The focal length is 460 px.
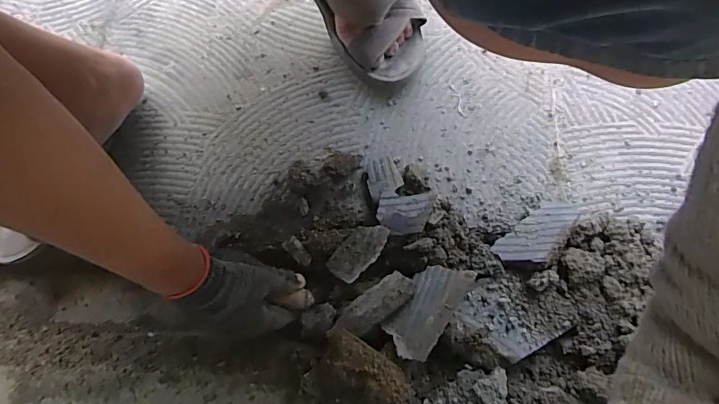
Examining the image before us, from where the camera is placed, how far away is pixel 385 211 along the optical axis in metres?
0.53

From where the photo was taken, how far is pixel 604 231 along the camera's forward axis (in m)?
0.52

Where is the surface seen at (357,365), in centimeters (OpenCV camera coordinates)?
(-0.2, 16.8, 47.2)

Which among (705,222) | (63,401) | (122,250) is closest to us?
(705,222)

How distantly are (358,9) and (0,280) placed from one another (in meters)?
0.57

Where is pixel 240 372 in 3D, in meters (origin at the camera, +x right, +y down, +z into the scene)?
(-0.132, 0.189, 0.507)

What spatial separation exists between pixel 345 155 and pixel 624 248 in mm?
333

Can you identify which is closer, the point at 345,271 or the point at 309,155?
the point at 345,271

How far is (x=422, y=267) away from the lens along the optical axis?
0.52 m

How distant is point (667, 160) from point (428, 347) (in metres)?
0.37

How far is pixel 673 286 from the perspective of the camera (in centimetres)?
11.6

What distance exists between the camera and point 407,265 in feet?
1.73

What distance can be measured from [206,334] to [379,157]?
0.29 meters

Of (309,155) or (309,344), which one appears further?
(309,155)

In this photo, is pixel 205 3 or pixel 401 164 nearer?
pixel 401 164

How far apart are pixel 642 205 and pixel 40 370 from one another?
0.72m

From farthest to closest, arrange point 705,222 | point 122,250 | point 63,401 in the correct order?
point 63,401
point 122,250
point 705,222

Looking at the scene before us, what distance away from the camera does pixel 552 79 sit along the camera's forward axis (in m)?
0.59

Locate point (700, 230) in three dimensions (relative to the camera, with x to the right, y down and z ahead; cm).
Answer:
(7.8, 0.7, 10.5)

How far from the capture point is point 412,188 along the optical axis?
1.808ft

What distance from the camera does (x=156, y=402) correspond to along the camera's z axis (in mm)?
501

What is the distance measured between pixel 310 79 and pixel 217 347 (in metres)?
0.35

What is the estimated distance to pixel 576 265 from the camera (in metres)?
0.50
